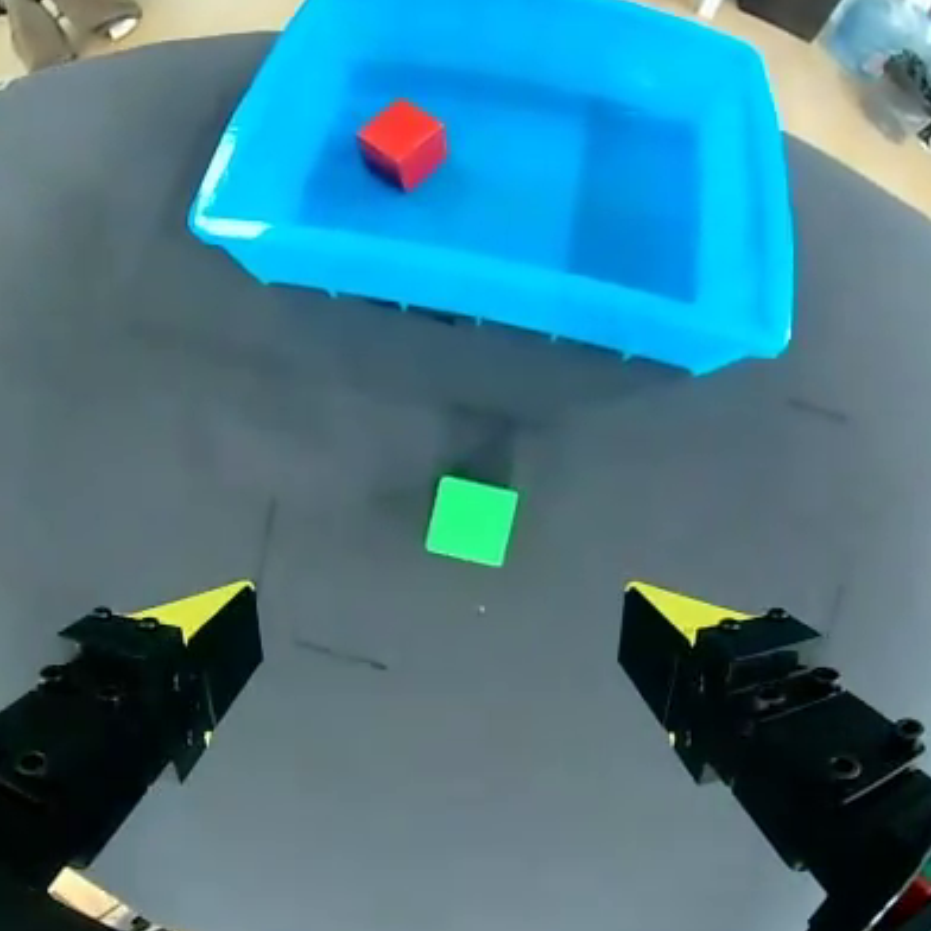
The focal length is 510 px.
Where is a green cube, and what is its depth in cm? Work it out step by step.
Position in the image: (471, 516)
Endpoints: (434, 512), (510, 530)
Size in the image = √((510 - 434)² + (530 - 512)²) = 78 px
True size ≈ 3.0 cm
Distance = focal length × true size / size in the image = 510 × 3.0 / 78 = 19.6 cm
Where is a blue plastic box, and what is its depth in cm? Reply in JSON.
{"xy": [604, 207], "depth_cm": 22.8}
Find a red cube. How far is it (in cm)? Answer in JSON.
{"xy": [402, 143], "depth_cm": 20.2}
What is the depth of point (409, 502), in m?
0.216
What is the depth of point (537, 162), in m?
0.231
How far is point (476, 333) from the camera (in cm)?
22.4
